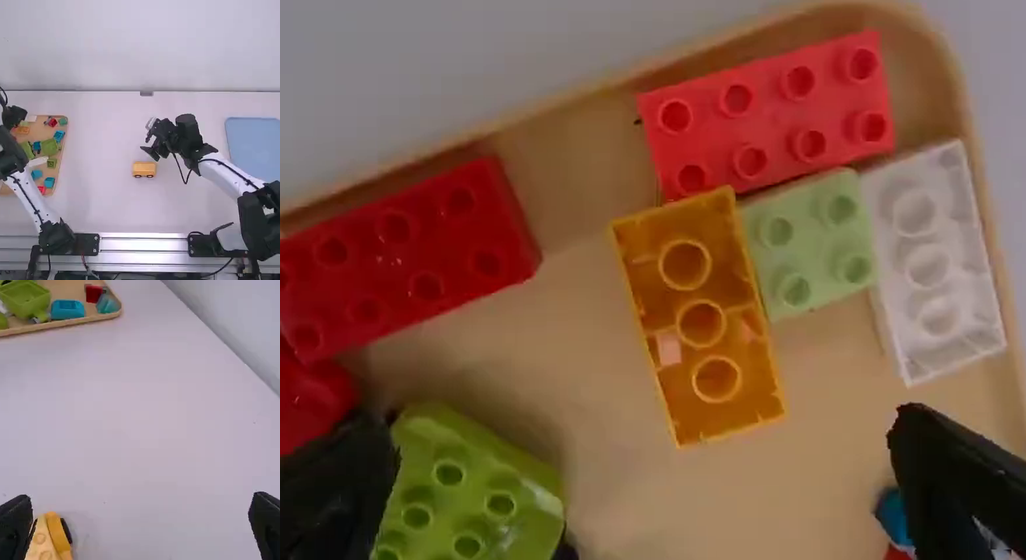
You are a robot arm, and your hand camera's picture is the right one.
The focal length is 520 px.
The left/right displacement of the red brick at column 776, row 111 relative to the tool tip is 3 cm to the right.
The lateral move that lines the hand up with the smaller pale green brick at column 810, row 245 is 4 cm to the right.
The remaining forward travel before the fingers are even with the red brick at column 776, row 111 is 7 cm.
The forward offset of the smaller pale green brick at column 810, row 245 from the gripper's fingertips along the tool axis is 5 cm.
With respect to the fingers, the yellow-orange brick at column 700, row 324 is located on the right.
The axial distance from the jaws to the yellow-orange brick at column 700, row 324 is 4 cm.
